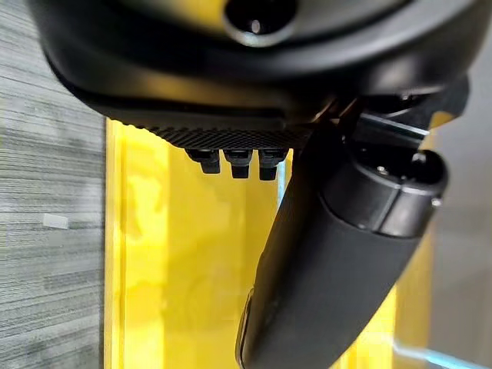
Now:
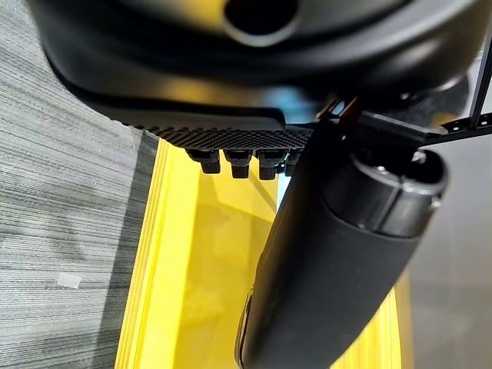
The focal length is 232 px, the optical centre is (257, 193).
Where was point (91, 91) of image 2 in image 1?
on the gripper
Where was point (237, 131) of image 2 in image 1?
on the gripper
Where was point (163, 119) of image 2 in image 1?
on the gripper
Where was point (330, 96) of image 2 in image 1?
on the gripper
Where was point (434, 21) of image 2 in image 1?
on the gripper
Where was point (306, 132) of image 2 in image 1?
on the gripper
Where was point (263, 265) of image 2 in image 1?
on the gripper
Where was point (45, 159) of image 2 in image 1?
out of view
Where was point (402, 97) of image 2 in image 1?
on the gripper
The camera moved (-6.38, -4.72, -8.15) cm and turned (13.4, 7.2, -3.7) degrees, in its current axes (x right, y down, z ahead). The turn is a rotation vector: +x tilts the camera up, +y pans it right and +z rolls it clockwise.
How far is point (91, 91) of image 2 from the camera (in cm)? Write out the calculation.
Same point in image 1: it moves with the camera, so can't triangulate
Depth by eye ≈ 5.3 cm
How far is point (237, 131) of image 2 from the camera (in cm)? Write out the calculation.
Same point in image 1: it moves with the camera, so can't triangulate
Depth by eye ≈ 8.0 cm
